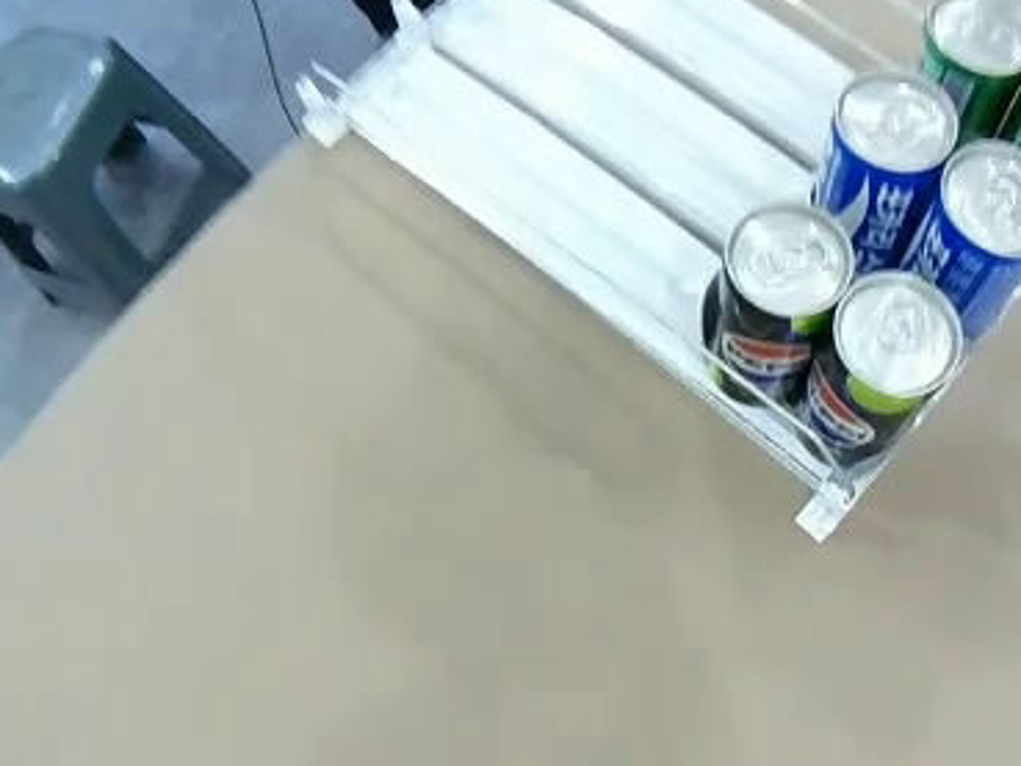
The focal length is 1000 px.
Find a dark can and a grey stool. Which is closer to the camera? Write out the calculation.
Dark can: at (895, 349), depth ≈ 37.3 cm
Grey stool: at (56, 100), depth ≈ 113.3 cm
Compare the depths: 37.3 < 113.3
Closer to the camera: dark can
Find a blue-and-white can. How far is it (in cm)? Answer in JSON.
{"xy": [895, 128], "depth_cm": 37.3}
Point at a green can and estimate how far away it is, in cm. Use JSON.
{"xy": [980, 42], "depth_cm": 38.0}
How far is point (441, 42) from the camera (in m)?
0.55
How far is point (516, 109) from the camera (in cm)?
53.9
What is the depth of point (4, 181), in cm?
111.8
